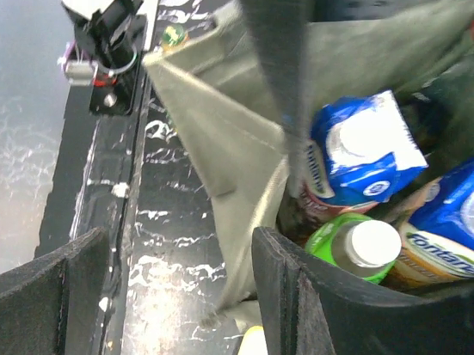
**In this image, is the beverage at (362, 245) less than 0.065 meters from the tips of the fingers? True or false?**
false

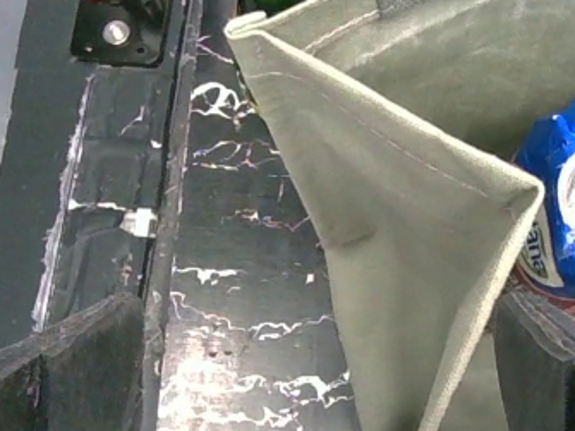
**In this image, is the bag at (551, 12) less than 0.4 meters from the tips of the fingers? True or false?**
true

